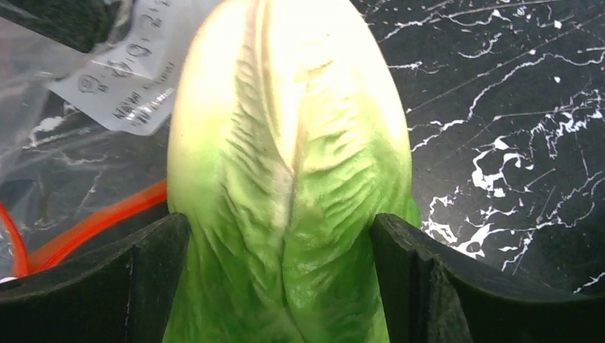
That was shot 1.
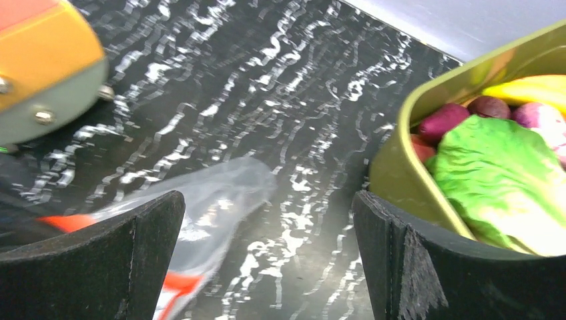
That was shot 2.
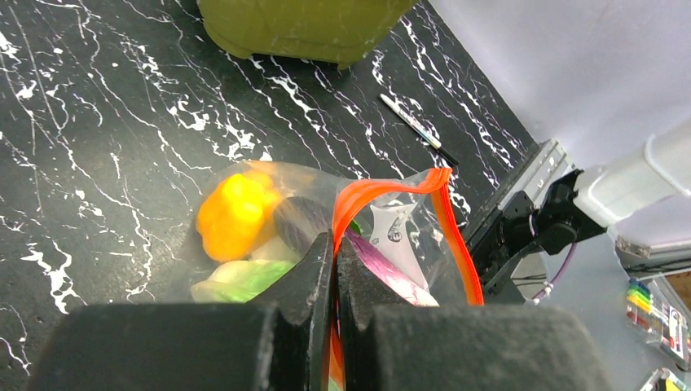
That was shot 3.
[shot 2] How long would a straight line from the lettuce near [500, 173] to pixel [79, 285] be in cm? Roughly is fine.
approx. 33cm
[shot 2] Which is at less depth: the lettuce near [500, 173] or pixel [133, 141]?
the lettuce near [500, 173]
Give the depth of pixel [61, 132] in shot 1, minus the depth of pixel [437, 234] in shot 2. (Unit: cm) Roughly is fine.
14cm
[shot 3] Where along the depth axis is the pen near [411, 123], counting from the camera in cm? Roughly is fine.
approx. 54cm
